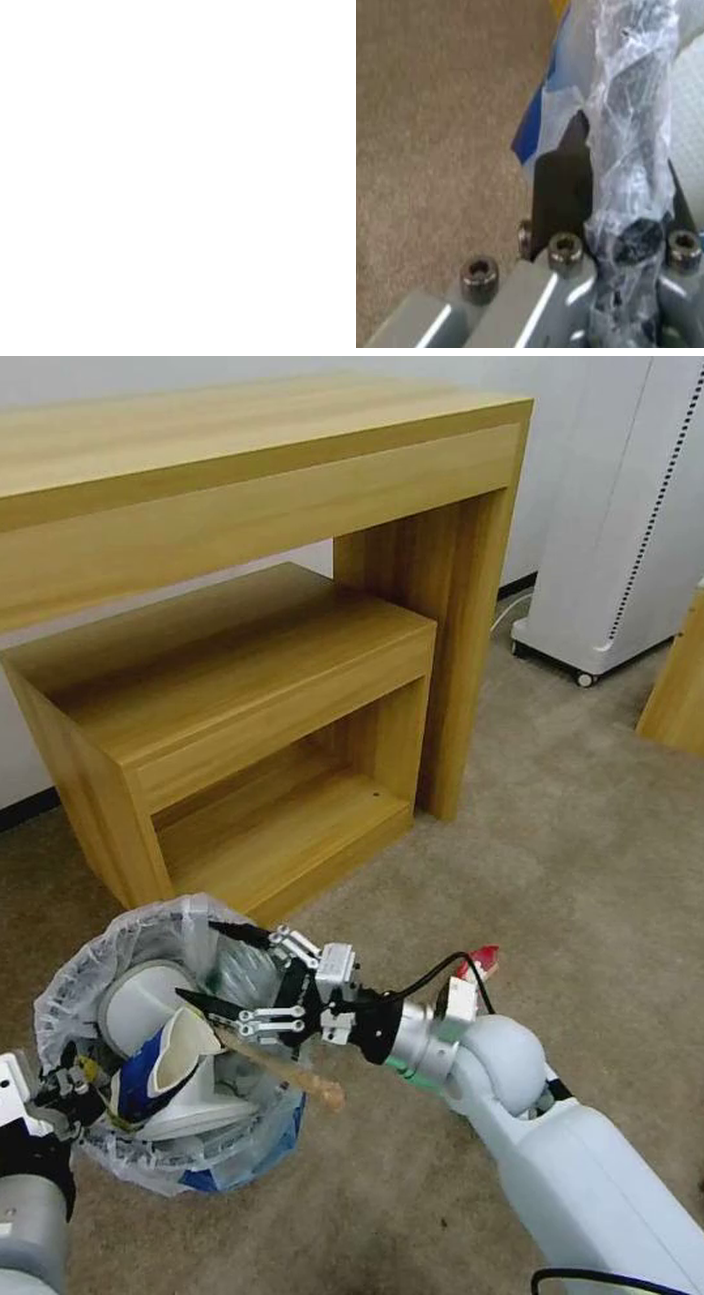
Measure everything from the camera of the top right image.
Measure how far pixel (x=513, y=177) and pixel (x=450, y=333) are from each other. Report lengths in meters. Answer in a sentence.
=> The 3D distance between pixel (x=513, y=177) and pixel (x=450, y=333) comes to 0.451m.
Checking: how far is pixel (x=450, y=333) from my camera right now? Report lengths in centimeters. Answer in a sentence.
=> Seen from the camera, pixel (x=450, y=333) lies at a depth of 8.8cm.
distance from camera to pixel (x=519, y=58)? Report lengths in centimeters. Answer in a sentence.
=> Seen from the camera, pixel (x=519, y=58) lies at a depth of 62.1cm.
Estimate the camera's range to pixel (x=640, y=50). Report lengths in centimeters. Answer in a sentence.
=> The distance between the lens and pixel (x=640, y=50) is 11.0cm.
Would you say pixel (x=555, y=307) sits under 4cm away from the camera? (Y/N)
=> N
